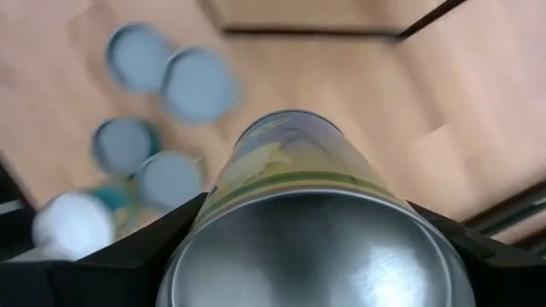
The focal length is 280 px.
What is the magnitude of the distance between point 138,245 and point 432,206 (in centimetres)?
34.9

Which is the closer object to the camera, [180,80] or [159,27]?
[180,80]

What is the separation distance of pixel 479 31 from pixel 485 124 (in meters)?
0.105

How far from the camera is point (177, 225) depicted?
76mm

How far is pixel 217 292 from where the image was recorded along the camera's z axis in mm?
69

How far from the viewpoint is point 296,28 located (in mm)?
307

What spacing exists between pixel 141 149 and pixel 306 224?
275 mm

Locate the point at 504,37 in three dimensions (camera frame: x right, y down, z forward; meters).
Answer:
(0.259, -0.132, 0.304)

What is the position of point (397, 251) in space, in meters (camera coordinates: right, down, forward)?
(0.031, 0.023, 0.068)

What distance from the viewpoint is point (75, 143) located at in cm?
32.6

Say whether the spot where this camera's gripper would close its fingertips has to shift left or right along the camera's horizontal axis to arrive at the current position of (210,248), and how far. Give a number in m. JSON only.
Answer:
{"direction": "left", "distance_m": 0.025}

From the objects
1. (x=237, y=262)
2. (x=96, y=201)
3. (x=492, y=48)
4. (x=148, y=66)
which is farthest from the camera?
(x=492, y=48)

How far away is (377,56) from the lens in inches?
12.17

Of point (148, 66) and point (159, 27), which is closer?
point (148, 66)

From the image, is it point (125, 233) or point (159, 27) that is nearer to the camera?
point (125, 233)

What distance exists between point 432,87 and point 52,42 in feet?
1.425

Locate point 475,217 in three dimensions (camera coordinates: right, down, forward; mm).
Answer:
(245, 73, 329)

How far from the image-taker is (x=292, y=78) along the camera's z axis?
0.313m

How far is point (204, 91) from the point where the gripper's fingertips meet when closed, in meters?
0.168

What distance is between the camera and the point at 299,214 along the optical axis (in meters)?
0.065

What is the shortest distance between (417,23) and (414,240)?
31.3cm

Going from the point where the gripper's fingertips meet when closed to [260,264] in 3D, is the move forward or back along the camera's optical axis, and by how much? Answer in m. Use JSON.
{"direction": "back", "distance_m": 0.042}

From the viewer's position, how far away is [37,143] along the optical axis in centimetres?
32.6

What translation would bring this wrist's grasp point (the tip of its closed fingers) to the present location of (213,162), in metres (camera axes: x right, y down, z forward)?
(-0.078, -0.011, 0.217)

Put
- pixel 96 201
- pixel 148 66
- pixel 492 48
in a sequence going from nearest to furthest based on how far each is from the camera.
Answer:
pixel 96 201, pixel 148 66, pixel 492 48

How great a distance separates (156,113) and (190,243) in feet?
0.946

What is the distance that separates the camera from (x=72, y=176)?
0.330m
